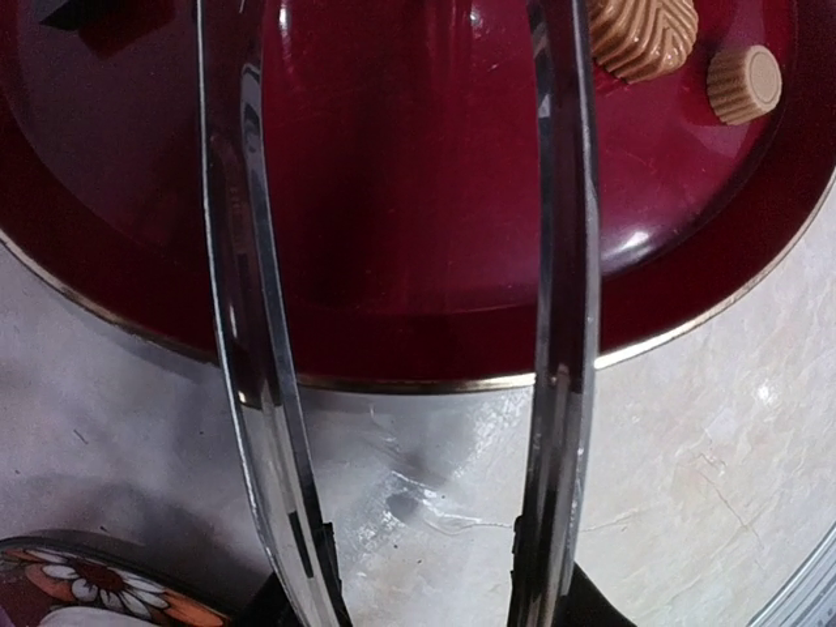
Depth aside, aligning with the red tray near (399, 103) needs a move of 0 inches to the left and 3 inches up.
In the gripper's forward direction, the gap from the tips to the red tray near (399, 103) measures 2 inches.
